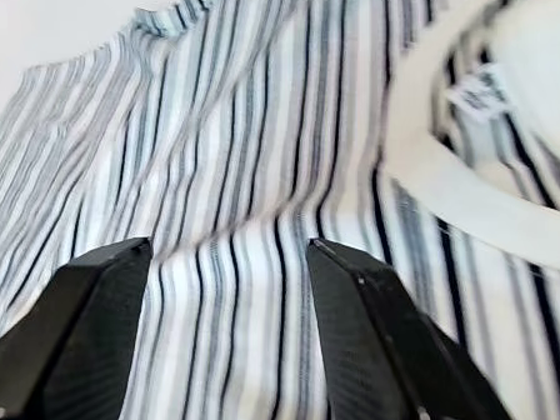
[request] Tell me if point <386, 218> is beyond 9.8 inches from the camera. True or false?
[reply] False.
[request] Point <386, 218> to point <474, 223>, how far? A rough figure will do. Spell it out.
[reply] One inch.
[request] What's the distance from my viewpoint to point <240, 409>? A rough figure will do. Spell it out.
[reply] Six inches.
